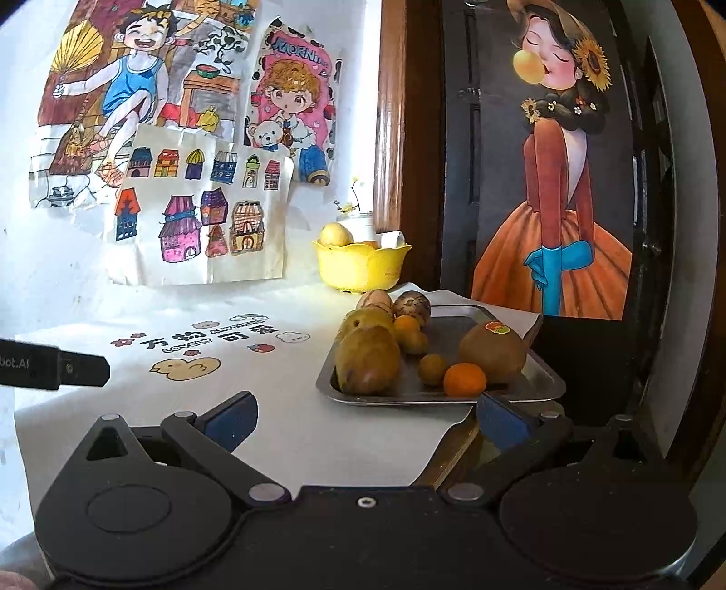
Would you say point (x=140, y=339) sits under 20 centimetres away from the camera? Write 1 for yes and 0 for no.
0
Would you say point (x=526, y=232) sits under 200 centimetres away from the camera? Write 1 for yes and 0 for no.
1
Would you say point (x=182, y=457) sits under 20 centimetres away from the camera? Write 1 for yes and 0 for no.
1
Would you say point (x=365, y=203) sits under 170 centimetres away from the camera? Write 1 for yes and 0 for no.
1
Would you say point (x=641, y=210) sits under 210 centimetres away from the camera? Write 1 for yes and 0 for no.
1
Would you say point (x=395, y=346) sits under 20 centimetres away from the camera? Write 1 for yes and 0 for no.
0
